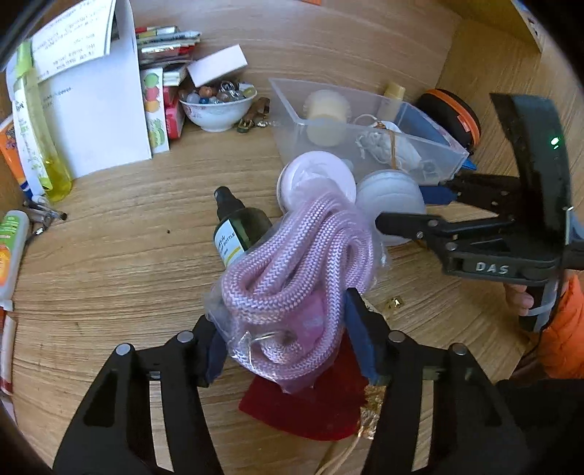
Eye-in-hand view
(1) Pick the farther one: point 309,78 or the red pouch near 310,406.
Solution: point 309,78
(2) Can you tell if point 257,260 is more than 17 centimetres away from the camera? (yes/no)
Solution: no
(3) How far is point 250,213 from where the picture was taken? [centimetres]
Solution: ~13.4 centimetres
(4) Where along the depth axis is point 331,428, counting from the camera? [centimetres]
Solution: ~8.9 centimetres
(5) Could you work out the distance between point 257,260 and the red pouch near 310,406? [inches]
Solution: ~3.4 inches
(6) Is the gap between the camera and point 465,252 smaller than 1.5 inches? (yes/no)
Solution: no
